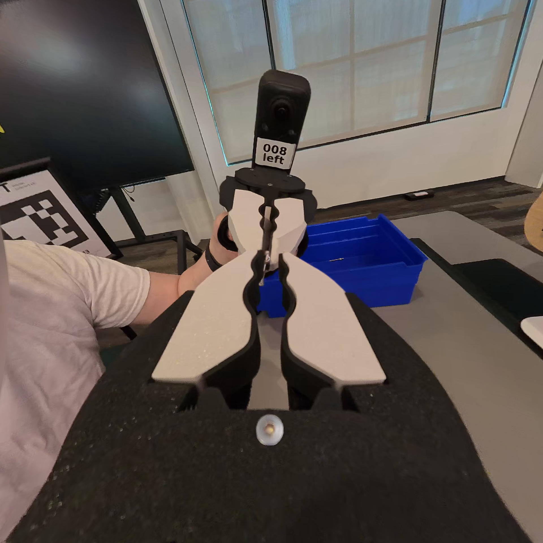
Between the loose screw located at (336, 259) and the point at (279, 361), the nearer to the camera turns out to be the point at (279, 361).
Between the point at (532, 160) and the point at (80, 359), the one more in the foreground is the point at (80, 359).
In the depth comparison of the point at (330, 161) and the point at (43, 206), the closer one is the point at (43, 206).
The distance from the point at (80, 359) to the loose screw located at (336, 259) is 21 inches.
The depth at the point at (190, 403) is 2 inches.
distance from the point at (532, 160) to the point at (279, 361) is roughly 140 inches
